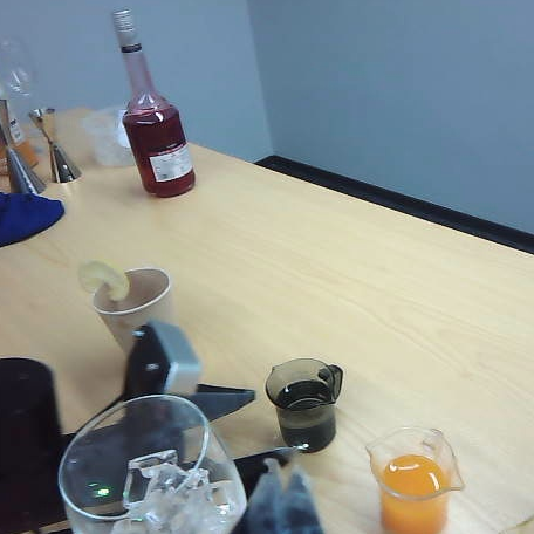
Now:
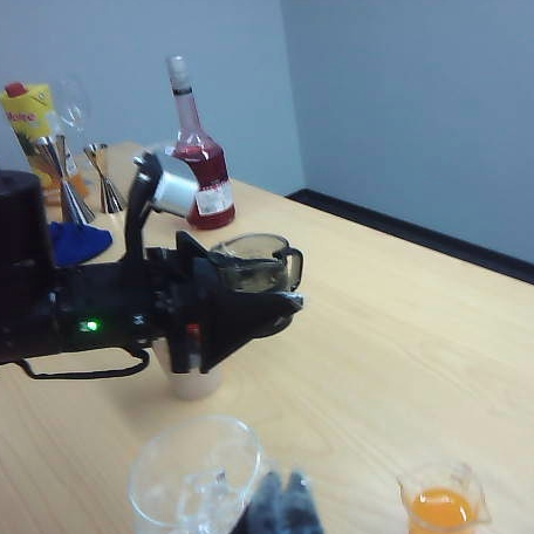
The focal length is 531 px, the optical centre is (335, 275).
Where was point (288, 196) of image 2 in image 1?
[255, 162]
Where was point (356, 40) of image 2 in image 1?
out of view
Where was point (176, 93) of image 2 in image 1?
[124, 50]
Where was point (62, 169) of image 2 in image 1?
[6, 135]
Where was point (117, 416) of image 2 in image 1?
[71, 395]
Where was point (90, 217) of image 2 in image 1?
[41, 187]
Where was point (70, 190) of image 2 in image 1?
[17, 158]
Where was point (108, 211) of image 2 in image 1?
[59, 180]
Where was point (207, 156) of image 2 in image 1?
[162, 118]
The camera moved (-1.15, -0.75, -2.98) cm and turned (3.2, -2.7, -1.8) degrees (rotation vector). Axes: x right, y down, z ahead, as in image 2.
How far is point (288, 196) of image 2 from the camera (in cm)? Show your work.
Same point in image 1: (255, 162)
Lens distortion: small
Without the rotation = (255, 162) rotated by (-3.2, 2.7, 1.8) degrees = (284, 191)
Parallax in y = 191 - 196 = -5 px, too small to triangulate
Estimated depth ~ 293.2 cm
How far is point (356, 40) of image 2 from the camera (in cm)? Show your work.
Same point in image 1: out of view, so can't triangulate
Estimated depth ~ 221.3 cm
